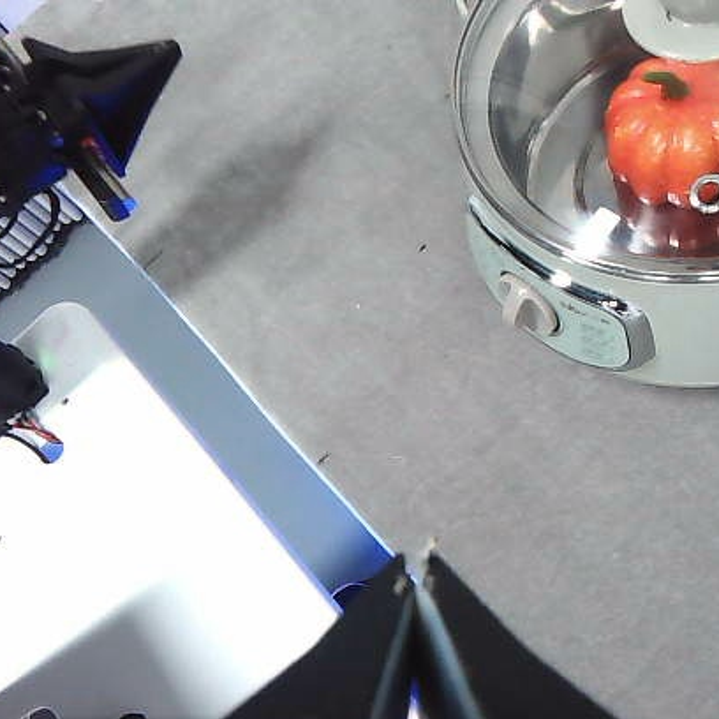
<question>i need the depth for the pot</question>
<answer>342 mm</answer>
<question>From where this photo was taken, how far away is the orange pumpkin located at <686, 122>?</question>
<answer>389 mm</answer>
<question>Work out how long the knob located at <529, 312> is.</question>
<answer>35 mm</answer>
